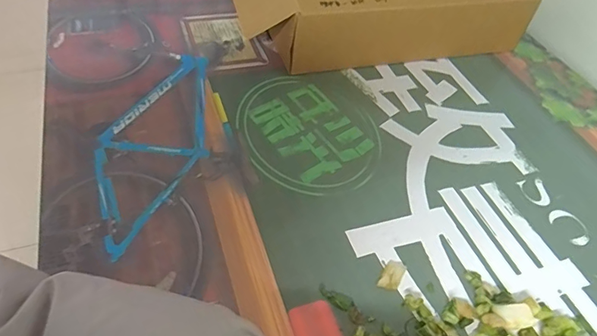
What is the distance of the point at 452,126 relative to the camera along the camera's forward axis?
0.525 metres

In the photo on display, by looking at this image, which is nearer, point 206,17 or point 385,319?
point 385,319

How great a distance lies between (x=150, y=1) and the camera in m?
0.709

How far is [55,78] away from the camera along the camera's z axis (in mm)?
526

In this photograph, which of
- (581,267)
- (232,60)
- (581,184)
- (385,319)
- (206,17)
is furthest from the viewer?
(206,17)

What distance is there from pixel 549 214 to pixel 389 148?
0.572 feet

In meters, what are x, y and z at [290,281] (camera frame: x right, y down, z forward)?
(-0.007, 0.096, 0.369)

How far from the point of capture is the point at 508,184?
1.532ft

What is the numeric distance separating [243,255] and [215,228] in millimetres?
39

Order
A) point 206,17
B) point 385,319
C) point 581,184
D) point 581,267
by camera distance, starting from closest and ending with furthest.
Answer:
point 385,319 < point 581,267 < point 581,184 < point 206,17

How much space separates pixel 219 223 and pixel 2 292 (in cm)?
17.8

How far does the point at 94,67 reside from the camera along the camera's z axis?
55.0 cm

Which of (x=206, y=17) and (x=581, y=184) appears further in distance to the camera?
(x=206, y=17)

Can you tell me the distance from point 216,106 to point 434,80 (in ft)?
0.967

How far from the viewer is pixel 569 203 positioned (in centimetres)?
45.3

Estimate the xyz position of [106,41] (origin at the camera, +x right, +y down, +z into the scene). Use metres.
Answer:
(-0.262, -0.173, 0.594)

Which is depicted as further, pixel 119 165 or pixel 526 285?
pixel 119 165

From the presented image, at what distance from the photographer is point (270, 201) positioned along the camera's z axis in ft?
1.385

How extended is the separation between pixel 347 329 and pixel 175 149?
0.251m

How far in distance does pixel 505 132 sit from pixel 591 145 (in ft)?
0.337

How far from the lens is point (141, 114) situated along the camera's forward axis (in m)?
0.494

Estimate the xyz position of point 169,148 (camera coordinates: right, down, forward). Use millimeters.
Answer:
(-136, -21, 458)

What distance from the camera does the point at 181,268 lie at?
0.367 metres
